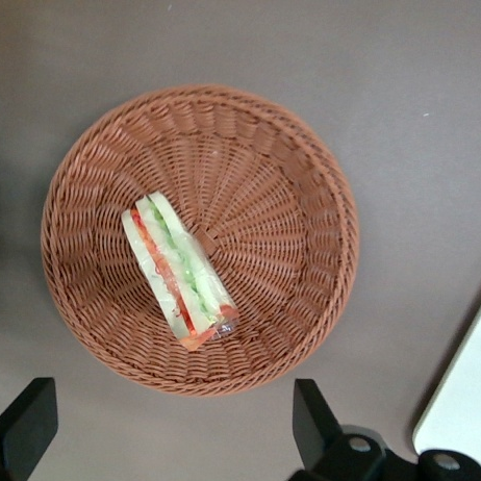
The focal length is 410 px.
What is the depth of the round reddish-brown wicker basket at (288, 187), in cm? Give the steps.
Physical size ≈ 29.1 cm
Opposite edges: (41, 241), (358, 241)
Size in pixels = 358 - 41 = 317 px
Distance = focal length × physical size / size in pixels = 410 × 29.1 / 317 = 37.6 cm
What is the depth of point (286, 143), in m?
0.36
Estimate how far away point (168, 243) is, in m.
0.36
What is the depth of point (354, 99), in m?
0.39
